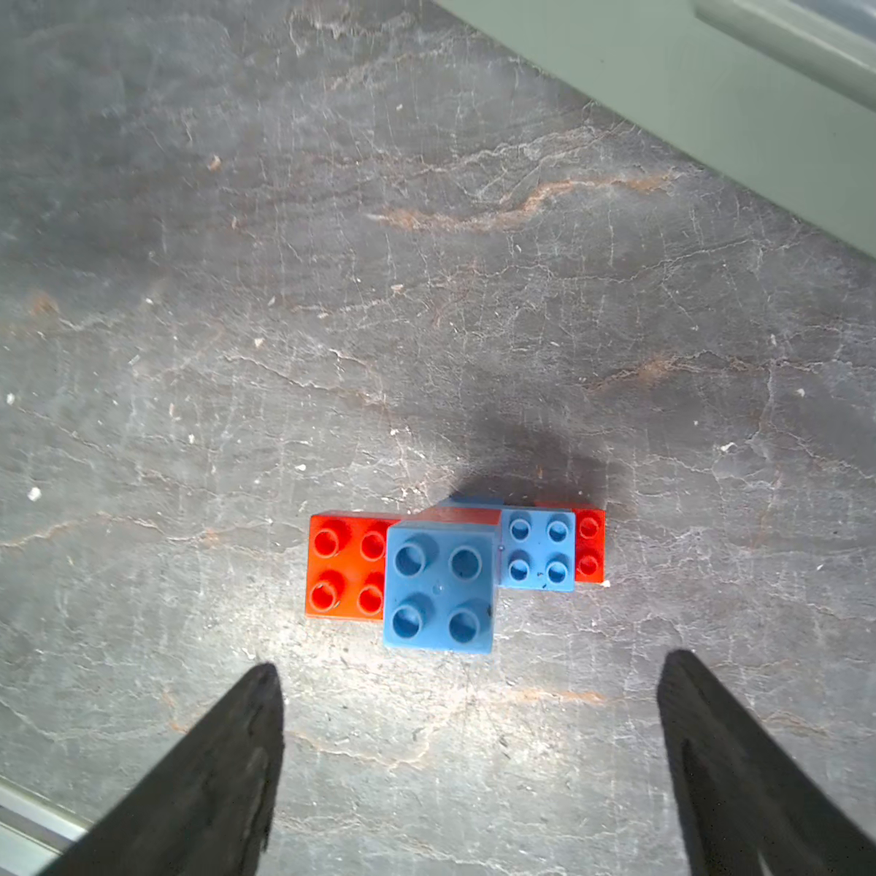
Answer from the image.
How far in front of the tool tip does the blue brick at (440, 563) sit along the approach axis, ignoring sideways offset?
4.8 cm from the fingertips.

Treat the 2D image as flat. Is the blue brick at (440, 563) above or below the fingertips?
In the 2D image, the blue brick at (440, 563) is above the fingertips.

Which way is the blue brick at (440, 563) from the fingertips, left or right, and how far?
About 0.8 cm left, I think.

